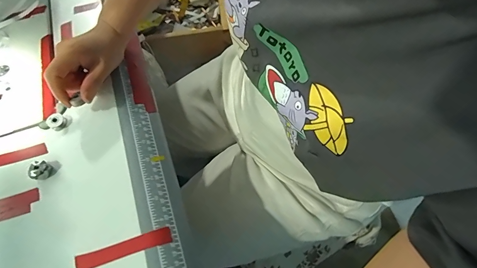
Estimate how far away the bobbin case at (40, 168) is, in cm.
36.4
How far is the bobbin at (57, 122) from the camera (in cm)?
39.6
